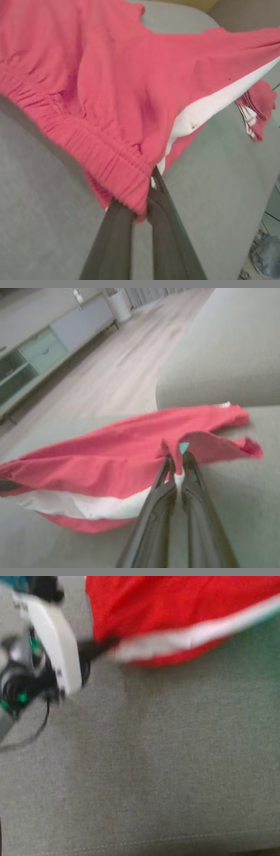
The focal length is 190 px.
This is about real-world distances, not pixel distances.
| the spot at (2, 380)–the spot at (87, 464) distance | 2.2 m |
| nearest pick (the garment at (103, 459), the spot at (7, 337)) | The garment at (103, 459) |
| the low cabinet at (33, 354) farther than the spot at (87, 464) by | 1.9 m |
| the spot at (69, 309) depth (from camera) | 2.4 m |
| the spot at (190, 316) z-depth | 2.1 m |
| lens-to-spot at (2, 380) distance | 2.0 m |
